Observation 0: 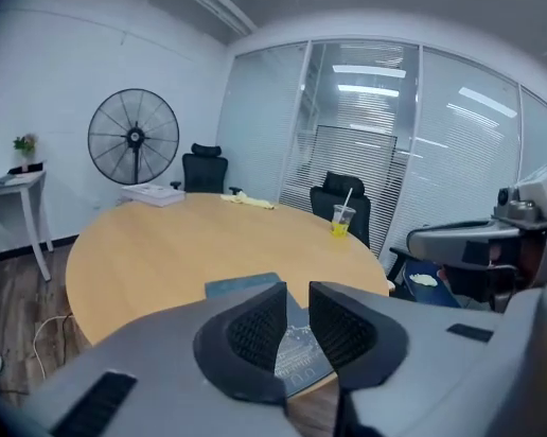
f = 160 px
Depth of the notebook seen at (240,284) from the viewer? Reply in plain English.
In camera coordinates, the notebook seen at (240,284) has a depth of 29.2cm.
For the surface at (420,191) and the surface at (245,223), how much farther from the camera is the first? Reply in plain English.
Along the optical axis, the surface at (420,191) is offset behind the surface at (245,223) by 31.9cm.
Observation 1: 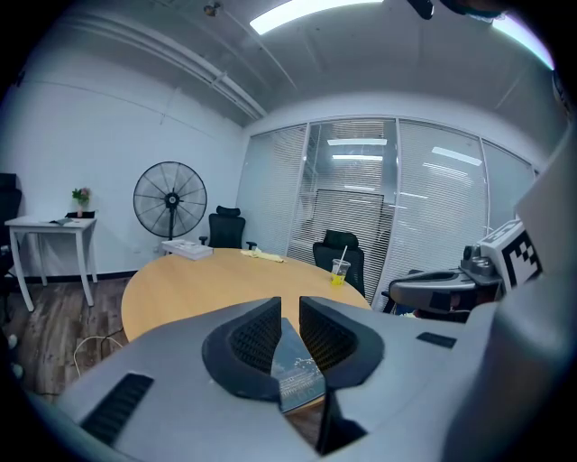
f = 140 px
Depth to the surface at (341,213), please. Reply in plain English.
Looking through the camera, the surface at (341,213) is about 139.2cm away.
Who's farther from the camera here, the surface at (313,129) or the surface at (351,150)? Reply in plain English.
Looking at the surface at (313,129) and the surface at (351,150), the one further back is the surface at (313,129).
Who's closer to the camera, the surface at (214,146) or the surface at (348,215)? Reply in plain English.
Of the surface at (214,146) and the surface at (348,215), the camera is closer to the surface at (348,215).
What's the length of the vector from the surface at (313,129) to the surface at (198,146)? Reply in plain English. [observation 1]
The segment joining the surface at (313,129) and the surface at (198,146) has a length of 163.8cm.
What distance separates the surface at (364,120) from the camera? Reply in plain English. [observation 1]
The depth of the surface at (364,120) is 123.2cm.
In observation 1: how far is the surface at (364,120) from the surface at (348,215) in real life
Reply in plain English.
The surface at (348,215) and the surface at (364,120) are 118.9cm apart.
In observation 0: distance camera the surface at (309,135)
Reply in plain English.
The surface at (309,135) is at a depth of 134.9cm.
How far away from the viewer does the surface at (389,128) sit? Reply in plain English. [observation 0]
By my estimate, the surface at (389,128) is 97.8cm from the camera.
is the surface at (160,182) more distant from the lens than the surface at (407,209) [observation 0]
yes
